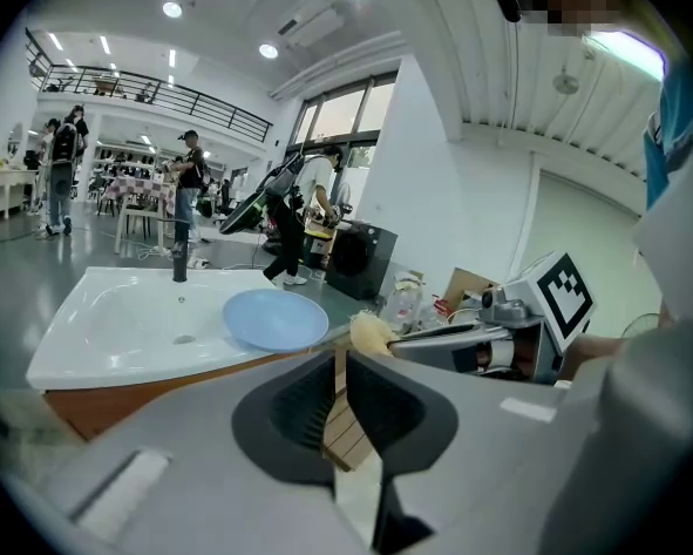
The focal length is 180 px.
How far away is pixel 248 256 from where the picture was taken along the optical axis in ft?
7.128

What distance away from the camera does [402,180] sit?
223.1cm

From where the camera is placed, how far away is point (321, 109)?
3413mm

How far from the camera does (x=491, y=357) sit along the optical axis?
0.114 meters

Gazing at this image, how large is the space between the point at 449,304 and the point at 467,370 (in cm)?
220.0

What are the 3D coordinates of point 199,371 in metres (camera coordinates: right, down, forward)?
(-0.239, 0.160, 0.224)

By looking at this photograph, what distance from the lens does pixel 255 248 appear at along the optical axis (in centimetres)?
258.8

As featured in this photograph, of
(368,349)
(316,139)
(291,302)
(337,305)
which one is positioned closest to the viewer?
(368,349)

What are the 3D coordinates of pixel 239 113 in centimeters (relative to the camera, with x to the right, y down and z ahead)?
(-289.3, -448.0, 323.1)

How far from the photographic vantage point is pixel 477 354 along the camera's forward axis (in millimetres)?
119

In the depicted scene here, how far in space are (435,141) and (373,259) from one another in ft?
6.214

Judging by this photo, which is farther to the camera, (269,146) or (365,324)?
(269,146)

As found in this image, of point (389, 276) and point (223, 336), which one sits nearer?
point (223, 336)

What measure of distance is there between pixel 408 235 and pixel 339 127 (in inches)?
119.05

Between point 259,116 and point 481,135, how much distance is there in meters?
5.538

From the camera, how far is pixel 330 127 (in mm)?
3293

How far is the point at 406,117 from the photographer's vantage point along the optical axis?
205.4cm

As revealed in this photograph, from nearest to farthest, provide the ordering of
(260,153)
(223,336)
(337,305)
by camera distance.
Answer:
1. (223,336)
2. (337,305)
3. (260,153)

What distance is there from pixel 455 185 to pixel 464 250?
80.7cm

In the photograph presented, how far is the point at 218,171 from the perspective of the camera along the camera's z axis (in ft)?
12.609

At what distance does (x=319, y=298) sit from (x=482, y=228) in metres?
1.994

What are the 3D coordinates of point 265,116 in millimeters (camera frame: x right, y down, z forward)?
(-2353, -4726, 3761)

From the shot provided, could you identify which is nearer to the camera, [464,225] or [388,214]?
[464,225]
